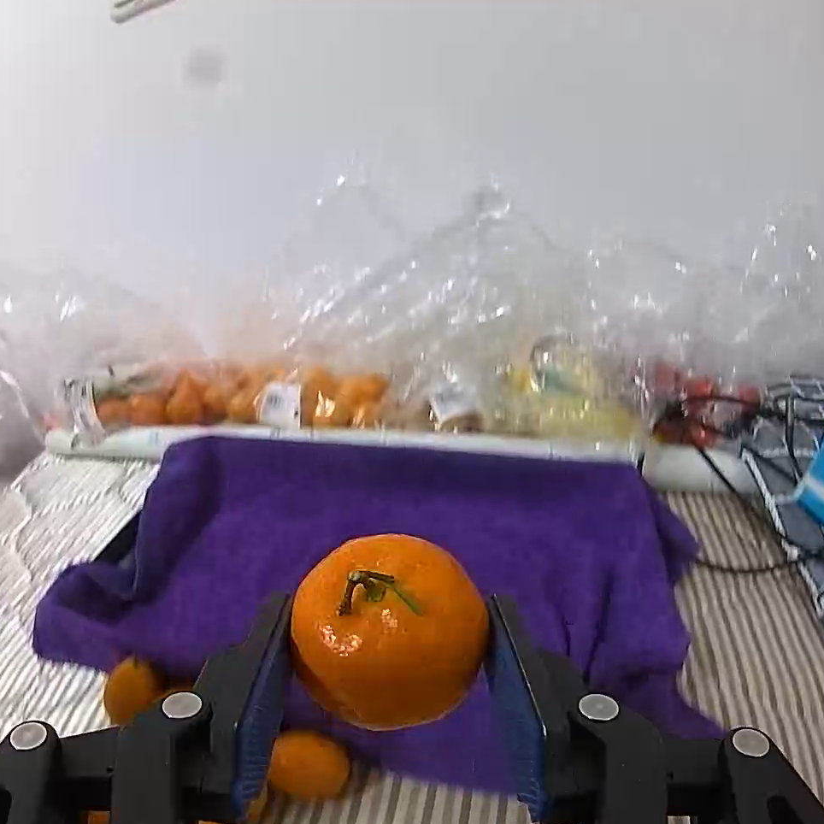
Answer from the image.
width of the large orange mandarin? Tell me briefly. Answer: 4.0 cm or so.
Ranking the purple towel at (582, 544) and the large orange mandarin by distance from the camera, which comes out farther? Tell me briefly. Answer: It's the purple towel.
